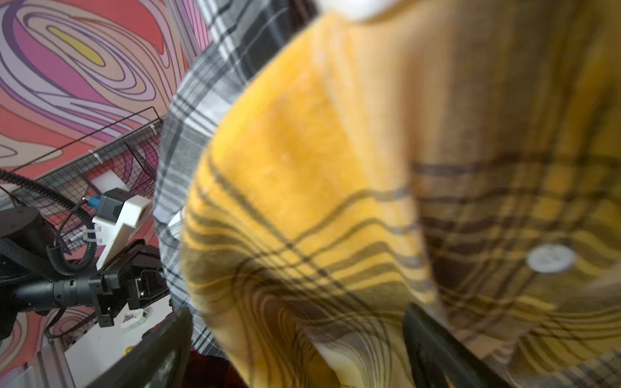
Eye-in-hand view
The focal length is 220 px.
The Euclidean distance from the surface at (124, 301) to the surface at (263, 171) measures 0.338m.
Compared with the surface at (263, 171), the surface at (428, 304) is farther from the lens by 0.021m.
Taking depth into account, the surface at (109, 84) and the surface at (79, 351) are 0.680m apart.
